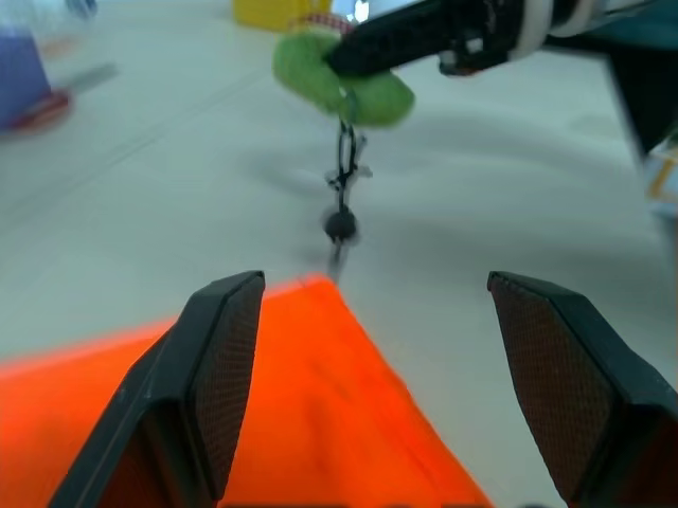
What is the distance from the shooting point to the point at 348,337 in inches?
7.86

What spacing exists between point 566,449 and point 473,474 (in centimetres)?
9.9

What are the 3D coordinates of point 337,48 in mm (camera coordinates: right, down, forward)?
(-1, -116, 232)

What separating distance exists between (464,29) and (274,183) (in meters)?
0.149

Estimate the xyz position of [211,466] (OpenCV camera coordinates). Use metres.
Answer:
(-0.021, 0.034, 0.067)

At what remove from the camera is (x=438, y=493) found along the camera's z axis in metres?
0.149

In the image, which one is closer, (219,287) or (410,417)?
(219,287)

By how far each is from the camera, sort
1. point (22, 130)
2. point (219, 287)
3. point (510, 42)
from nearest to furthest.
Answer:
point (219, 287) → point (510, 42) → point (22, 130)

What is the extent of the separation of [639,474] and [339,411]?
0.405 ft

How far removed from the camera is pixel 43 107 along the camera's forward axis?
34.6 centimetres

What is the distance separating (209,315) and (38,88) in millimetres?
397

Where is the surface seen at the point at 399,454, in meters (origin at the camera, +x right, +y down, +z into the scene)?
(0.023, 0.077, 0.160)

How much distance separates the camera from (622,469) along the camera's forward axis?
61 mm

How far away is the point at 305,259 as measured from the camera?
0.236 metres

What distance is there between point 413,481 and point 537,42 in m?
0.231

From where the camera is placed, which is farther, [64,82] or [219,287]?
[64,82]

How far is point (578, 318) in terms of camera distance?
0.235ft

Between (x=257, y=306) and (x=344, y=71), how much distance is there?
0.180m

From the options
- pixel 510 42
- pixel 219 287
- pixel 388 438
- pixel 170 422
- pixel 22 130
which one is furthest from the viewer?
pixel 22 130

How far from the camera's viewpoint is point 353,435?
164 mm

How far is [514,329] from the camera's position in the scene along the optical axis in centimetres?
9.0

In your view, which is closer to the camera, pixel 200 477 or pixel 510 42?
pixel 200 477

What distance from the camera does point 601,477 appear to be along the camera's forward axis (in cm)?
6.4
